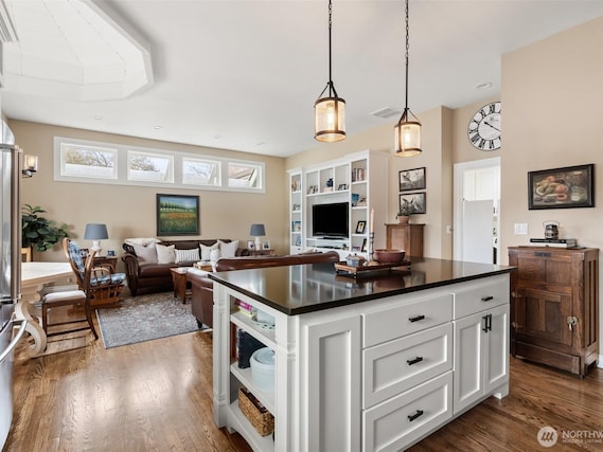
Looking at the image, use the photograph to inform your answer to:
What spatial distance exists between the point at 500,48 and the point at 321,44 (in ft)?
5.71

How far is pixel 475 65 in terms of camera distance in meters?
3.43

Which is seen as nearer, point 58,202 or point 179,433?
point 179,433

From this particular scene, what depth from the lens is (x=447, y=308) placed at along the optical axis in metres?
1.77

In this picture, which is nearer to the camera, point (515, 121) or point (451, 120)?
point (515, 121)

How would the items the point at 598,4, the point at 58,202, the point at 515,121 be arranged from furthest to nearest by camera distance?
the point at 58,202 → the point at 515,121 → the point at 598,4

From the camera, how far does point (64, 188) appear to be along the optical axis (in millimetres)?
5520

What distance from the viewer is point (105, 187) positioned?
5901 millimetres

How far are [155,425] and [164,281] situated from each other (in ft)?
13.1

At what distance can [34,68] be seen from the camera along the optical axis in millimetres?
3957

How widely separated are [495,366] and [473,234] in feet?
8.92

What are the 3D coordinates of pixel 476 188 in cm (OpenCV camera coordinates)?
(251, -53, 463)

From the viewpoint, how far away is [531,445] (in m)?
1.76

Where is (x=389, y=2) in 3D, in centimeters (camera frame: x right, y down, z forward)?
(68, -172, 246)

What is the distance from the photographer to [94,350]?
10.0 feet

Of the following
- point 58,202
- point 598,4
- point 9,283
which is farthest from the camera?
point 58,202

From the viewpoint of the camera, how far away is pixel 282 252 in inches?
319

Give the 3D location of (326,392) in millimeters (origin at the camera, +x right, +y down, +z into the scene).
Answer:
(105, 693, 1329)

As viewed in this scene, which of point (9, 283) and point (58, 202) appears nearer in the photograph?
point (9, 283)

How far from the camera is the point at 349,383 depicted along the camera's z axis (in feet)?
4.53

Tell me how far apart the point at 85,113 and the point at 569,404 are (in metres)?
6.45

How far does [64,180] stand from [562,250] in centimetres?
699

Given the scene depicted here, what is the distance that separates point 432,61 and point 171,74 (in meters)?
2.84
